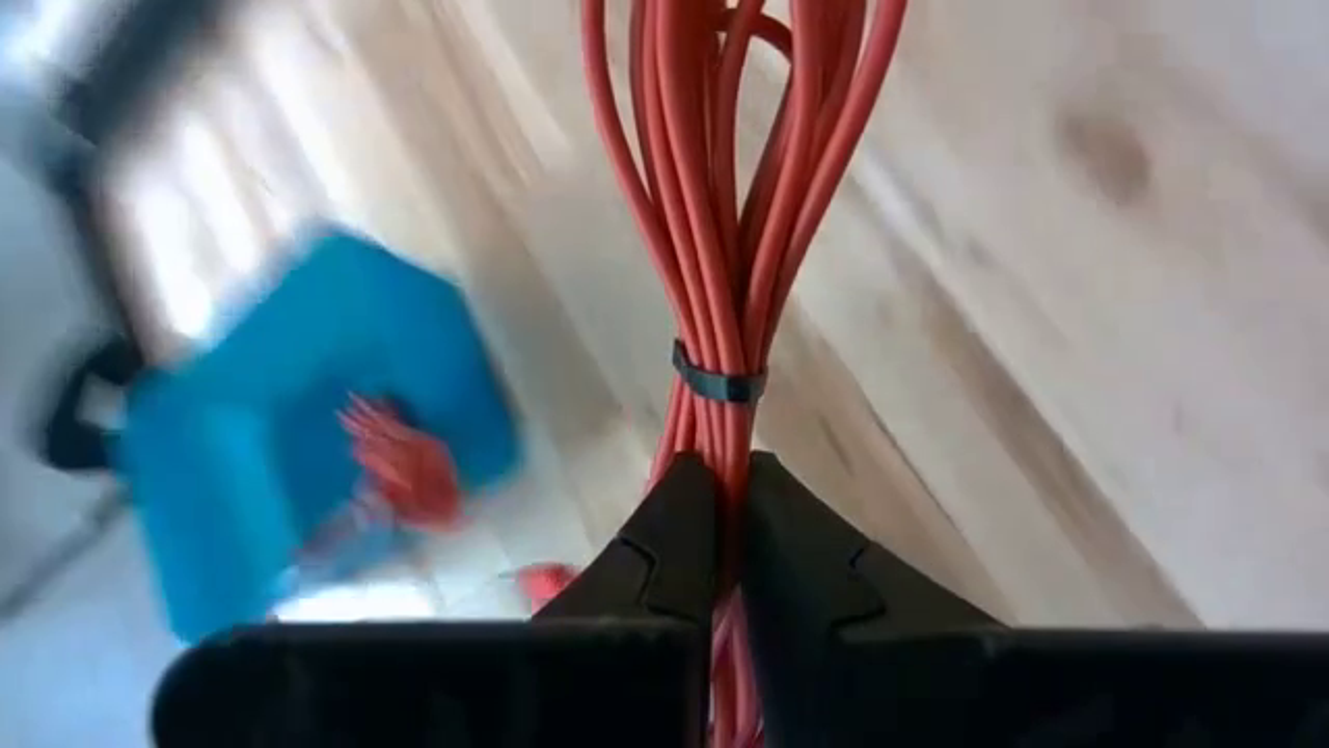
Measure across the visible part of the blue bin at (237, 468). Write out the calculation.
Real span ≈ 19.5 cm
Edges: (138, 513), (472, 320)
Apparent span = sqrt((472 - 138)^2 + (513 - 320)^2) = 386 px
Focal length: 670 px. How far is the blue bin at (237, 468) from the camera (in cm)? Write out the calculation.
Distance from the camera = focal length * real span / apparent span = 670 * 19.5 / 386 = 33.8 cm
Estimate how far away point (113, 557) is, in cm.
199.3
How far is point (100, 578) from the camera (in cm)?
200.7
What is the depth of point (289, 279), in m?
0.294
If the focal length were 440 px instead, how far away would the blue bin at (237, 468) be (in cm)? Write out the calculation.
Distance from the camera = focal length * real span / apparent span = 440 * 19.5 / 386 = 22.2 cm
